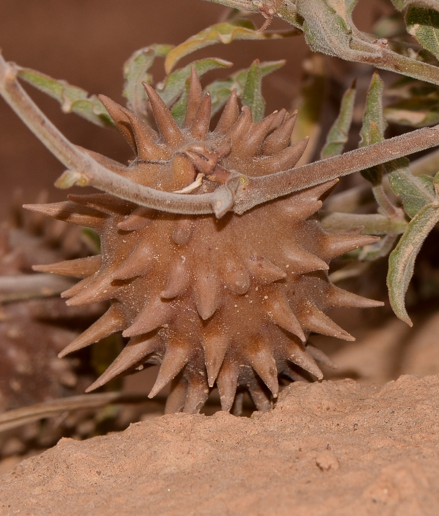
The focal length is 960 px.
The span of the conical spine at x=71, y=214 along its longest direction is 1.1 centimeters.
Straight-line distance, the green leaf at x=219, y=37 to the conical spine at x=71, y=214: 3.8 centimeters.
